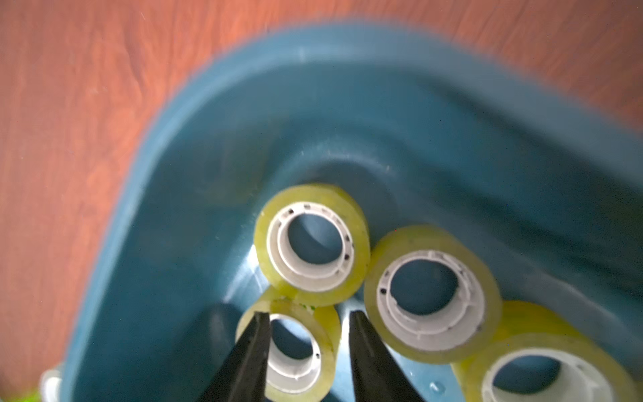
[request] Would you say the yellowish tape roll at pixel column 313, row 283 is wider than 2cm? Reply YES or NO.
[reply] YES.
